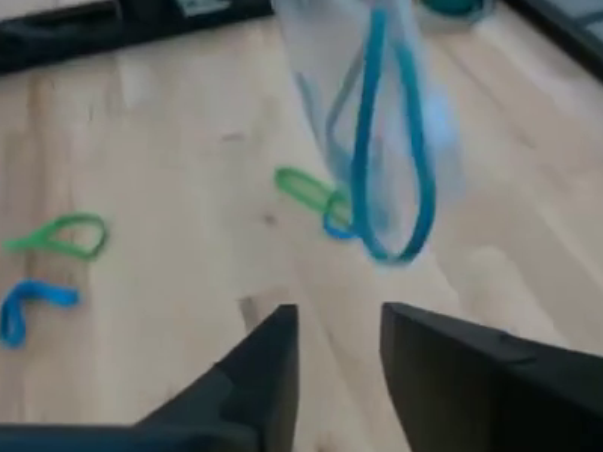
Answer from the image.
| range to the spot at pixel [42, 389] | 27.6 cm. |
| d(the spot at pixel [11, 268], the spot at pixel [151, 229]) | 9.8 cm. |
| the spot at pixel [91, 9] → the spot at pixel [42, 389] length | 40.9 cm. |
| nearest to cam (the spot at pixel [151, 229]|the spot at pixel [91, 9]) | The spot at pixel [151, 229]. |
| viewer distance to the spot at pixel [11, 268] | 33.1 cm. |
| the spot at pixel [187, 344] camera depth | 29.1 cm. |
| the spot at pixel [247, 187] camera range | 37.1 cm. |
